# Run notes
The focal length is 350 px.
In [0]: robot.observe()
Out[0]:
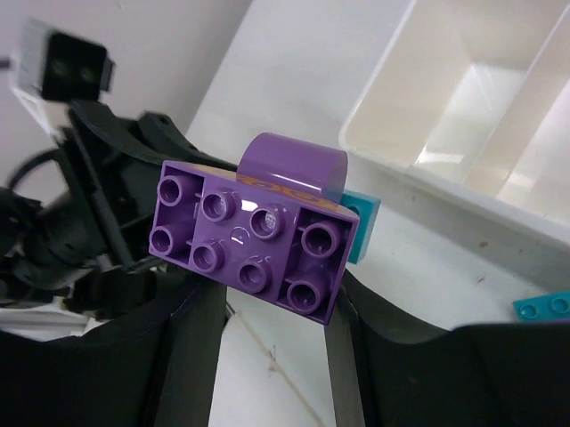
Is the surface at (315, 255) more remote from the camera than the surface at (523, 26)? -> no
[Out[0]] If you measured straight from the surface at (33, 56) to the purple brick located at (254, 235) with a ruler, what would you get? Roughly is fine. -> 20 cm
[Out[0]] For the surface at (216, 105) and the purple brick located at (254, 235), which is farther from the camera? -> the surface at (216, 105)
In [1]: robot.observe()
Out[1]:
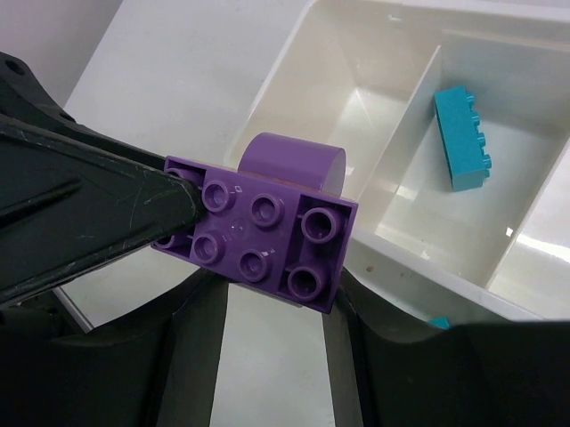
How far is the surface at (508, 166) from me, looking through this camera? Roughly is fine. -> 24 cm
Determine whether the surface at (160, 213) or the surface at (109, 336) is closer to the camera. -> the surface at (109, 336)
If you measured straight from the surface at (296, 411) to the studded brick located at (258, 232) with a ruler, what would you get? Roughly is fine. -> 22 cm
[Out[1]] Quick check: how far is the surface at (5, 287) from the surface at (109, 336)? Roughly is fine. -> 5 cm
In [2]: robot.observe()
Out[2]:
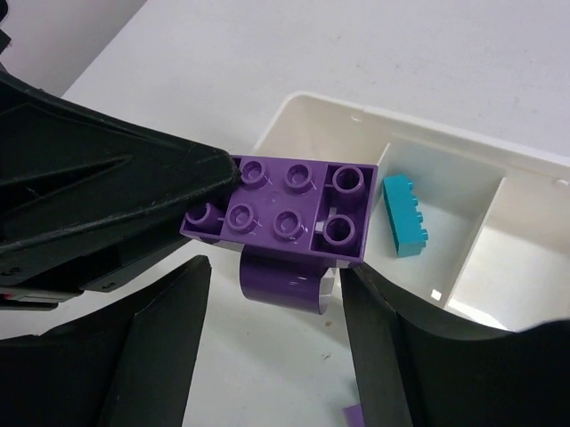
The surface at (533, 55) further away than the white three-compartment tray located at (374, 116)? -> yes
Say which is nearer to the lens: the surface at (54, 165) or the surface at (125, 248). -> the surface at (54, 165)
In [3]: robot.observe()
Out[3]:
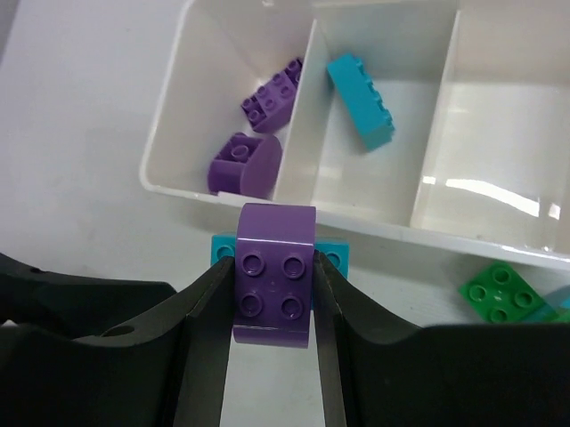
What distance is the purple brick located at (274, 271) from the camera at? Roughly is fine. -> 14 cm
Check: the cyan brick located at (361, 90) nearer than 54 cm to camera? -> yes
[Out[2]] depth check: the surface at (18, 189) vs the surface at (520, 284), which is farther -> the surface at (520, 284)
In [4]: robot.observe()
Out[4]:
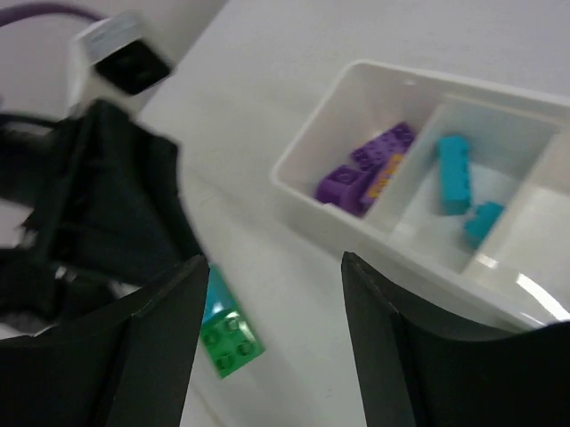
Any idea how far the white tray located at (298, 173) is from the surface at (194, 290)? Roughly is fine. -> 22 cm
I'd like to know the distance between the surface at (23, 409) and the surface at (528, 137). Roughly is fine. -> 32 cm
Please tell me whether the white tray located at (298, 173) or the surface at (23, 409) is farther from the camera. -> the white tray located at (298, 173)
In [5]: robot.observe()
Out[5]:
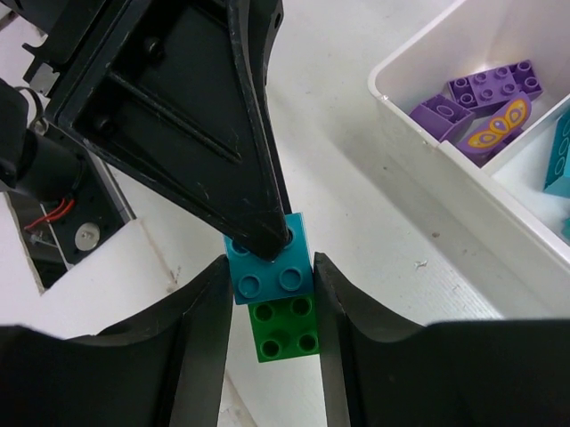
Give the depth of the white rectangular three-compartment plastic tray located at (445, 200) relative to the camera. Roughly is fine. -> 27 cm
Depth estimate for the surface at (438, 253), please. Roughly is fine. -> 28 cm
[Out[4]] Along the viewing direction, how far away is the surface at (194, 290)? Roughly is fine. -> 12 cm
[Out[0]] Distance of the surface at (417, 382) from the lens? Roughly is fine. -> 5 cm
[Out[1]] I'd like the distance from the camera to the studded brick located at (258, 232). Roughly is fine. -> 10 cm
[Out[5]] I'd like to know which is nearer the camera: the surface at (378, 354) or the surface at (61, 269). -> the surface at (378, 354)
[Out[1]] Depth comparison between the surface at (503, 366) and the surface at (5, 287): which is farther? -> the surface at (5, 287)
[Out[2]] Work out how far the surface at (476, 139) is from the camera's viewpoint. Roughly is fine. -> 24 cm
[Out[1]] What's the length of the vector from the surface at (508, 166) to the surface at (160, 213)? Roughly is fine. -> 24 cm
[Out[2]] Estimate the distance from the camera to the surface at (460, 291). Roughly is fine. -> 28 cm
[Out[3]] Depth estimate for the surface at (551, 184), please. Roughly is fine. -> 22 cm
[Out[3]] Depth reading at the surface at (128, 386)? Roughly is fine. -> 5 cm
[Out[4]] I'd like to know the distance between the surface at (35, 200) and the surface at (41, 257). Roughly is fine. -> 4 cm
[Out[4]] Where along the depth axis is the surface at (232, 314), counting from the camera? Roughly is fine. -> 20 cm
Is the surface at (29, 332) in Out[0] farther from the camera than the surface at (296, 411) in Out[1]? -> yes
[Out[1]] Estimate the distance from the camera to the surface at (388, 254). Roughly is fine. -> 17 cm
